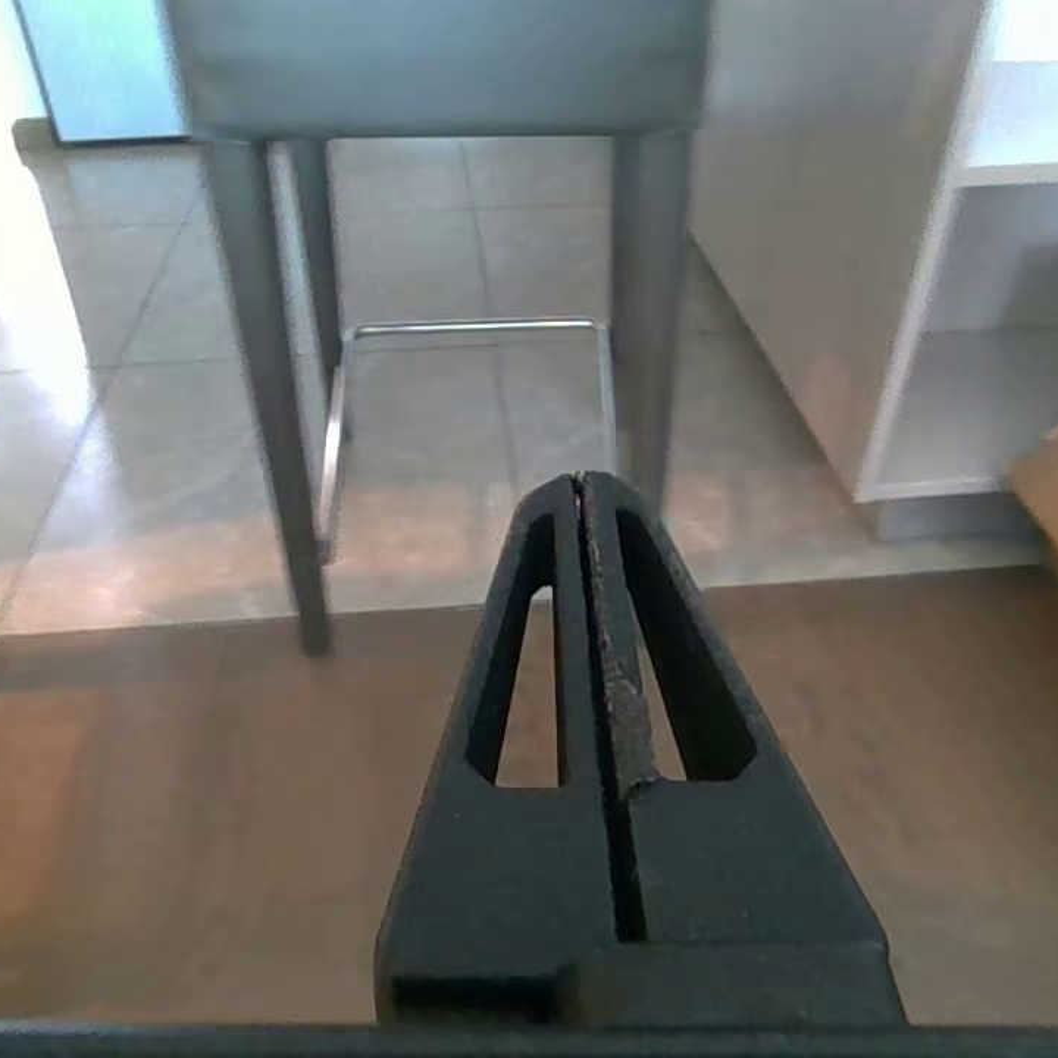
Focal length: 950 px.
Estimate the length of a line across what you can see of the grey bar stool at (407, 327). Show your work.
Physical span ≈ 36.1 cm
Opposite edges: (237, 327), (678, 327)
Span in pixels = 678 - 237 = 441 px
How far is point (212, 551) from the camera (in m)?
1.133
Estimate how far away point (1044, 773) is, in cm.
86.8
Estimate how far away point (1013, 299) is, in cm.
124.7
